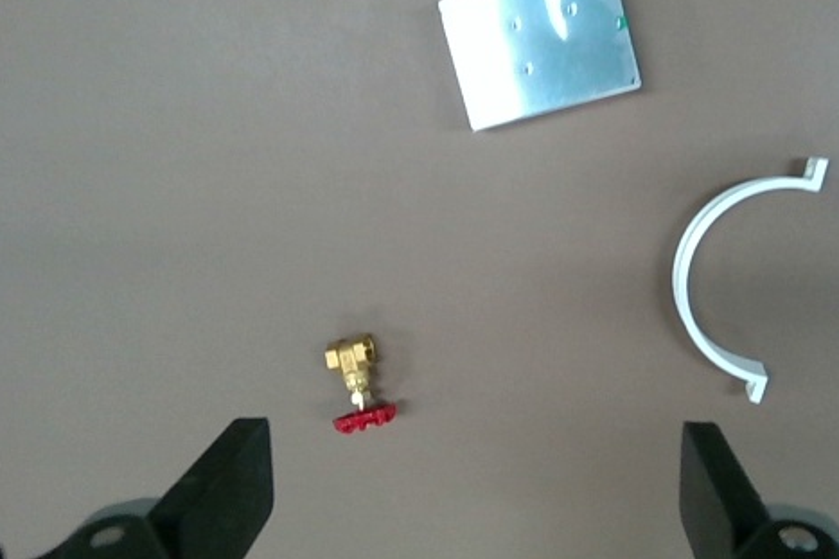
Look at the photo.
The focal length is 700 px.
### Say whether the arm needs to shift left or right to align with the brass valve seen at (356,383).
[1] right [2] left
2

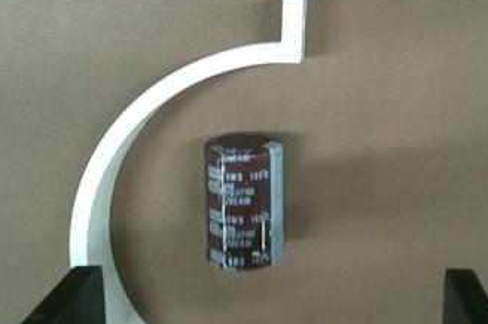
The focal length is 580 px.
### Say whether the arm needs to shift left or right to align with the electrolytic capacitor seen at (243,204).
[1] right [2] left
2

